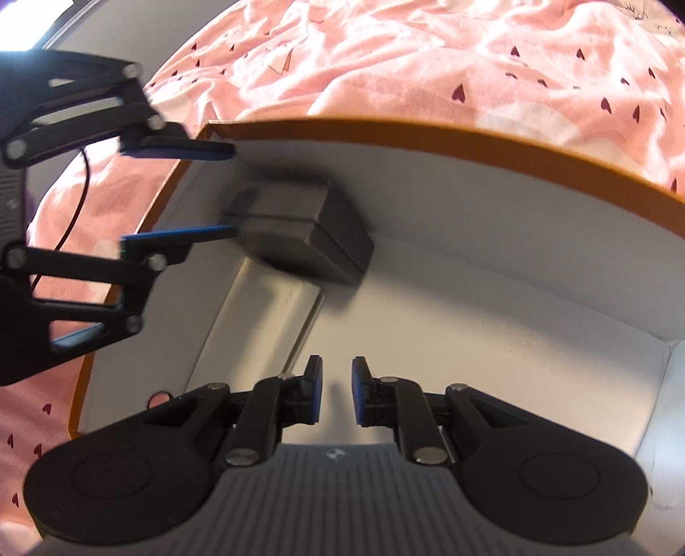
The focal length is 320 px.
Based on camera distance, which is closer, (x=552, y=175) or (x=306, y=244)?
(x=552, y=175)

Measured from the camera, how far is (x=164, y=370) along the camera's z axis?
0.639 feet

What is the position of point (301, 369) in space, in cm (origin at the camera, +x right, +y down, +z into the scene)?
(-2.4, 5.4, 20.9)

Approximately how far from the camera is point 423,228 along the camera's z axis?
170mm

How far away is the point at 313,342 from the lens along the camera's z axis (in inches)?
8.49

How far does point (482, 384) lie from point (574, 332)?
0.210ft

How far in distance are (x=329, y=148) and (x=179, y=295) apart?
132 mm

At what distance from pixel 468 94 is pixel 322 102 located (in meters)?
0.124

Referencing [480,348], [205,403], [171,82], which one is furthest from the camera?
[171,82]

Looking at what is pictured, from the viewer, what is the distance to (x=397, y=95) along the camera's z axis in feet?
0.697

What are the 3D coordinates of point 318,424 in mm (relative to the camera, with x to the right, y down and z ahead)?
(-13, 87, 193)

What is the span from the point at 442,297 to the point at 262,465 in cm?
16.0

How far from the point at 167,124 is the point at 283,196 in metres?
0.074

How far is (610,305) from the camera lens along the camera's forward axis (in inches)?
4.93

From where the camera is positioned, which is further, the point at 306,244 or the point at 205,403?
the point at 306,244

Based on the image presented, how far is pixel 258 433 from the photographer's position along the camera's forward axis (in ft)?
0.217

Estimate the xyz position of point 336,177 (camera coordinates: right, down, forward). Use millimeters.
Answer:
(-1, -57, 159)

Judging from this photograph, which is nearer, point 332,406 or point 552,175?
point 552,175

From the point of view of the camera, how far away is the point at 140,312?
119 mm

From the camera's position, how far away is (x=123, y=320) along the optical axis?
108 millimetres

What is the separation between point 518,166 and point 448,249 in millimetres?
96

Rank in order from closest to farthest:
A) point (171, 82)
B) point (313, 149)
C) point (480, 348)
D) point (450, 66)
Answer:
point (313, 149) → point (480, 348) → point (450, 66) → point (171, 82)

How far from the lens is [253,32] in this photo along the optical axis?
15.64 inches
